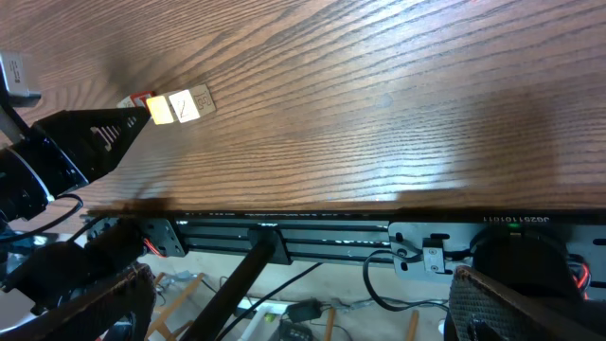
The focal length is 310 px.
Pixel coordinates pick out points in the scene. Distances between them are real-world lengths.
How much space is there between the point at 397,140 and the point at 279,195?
15.3cm

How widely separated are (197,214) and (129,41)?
0.756ft

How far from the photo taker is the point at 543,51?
0.21 m

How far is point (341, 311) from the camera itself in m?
1.72

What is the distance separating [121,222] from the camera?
0.46 m

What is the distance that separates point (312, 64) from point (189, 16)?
0.14m

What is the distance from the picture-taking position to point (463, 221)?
0.822 ft

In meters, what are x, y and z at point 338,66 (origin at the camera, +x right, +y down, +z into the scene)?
(0.034, -0.090, 0.270)

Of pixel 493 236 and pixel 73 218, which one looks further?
pixel 73 218

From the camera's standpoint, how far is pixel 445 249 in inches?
9.86

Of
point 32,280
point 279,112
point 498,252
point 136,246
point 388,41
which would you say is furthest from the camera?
point 136,246

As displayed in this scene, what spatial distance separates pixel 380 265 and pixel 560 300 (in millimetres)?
181

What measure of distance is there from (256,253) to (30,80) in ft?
0.88

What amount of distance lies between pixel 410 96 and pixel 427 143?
4.5 centimetres

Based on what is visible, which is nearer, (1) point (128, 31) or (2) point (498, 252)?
(2) point (498, 252)

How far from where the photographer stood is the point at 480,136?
249 millimetres

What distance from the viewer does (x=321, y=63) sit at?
27.5cm

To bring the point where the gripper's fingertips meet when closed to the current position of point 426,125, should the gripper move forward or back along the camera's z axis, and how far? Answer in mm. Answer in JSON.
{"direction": "forward", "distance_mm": 168}

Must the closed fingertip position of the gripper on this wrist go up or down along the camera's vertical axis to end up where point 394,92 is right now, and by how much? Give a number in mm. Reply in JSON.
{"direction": "up", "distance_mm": 100}

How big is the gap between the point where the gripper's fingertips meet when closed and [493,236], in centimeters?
18.8

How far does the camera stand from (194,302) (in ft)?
7.25

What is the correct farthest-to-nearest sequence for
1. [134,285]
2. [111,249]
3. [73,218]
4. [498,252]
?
[73,218] > [111,249] > [498,252] > [134,285]

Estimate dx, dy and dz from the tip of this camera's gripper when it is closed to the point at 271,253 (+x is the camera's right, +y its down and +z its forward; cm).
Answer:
(-3.4, 6.4, 26.8)

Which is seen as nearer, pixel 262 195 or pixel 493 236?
pixel 493 236

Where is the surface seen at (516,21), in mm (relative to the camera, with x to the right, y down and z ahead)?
(148, -101, 208)

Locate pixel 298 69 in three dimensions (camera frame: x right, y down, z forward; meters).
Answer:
(-0.001, -0.093, 0.286)

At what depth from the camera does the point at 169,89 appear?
362 millimetres
